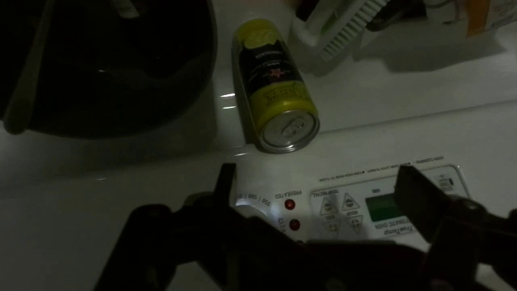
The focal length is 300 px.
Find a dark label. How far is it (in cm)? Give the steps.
Location: (266, 64)
Endpoints: (241, 72), (289, 56)
Span in pixels = √((289 − 241)² + (72 − 56)²) = 51 px
Physical span ≈ 4.8 cm
Depth = focal length × physical span / span in pixels = 300 × 4.8 / 51 = 28.2 cm
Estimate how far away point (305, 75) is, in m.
0.389
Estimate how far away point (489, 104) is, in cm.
31.4
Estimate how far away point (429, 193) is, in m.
0.131
